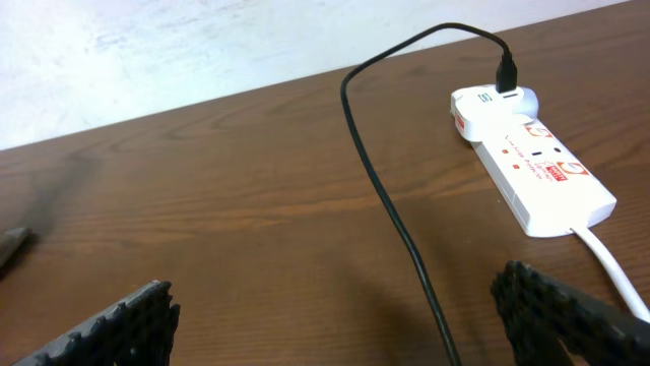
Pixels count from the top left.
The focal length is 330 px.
Q1. distance from camera to the spot at pixel (305,31)?
1. 216 millimetres
2. 345 millimetres
3. 135 millimetres
4. 551 millimetres
A1. 4

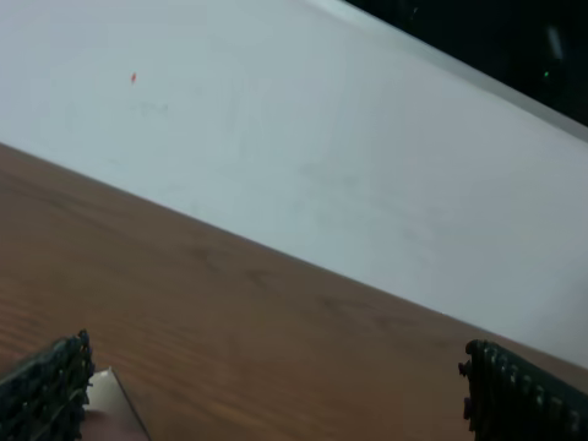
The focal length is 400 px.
Q2. distance from camera to the spot at pixel (181,395)?
1. 85 millimetres
2. 169 millimetres
3. 335 millimetres
A2. 3

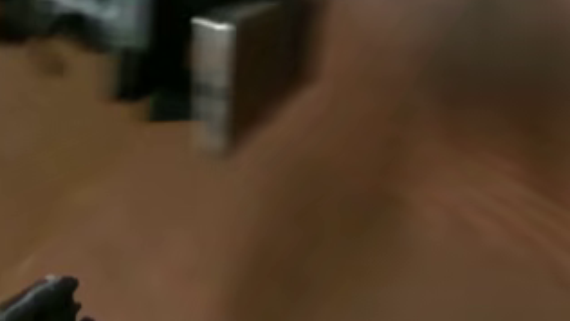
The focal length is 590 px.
Q3. distance from camera to the spot at pixel (291,276)?
1. 556 millimetres
2. 916 millimetres
A3. 1

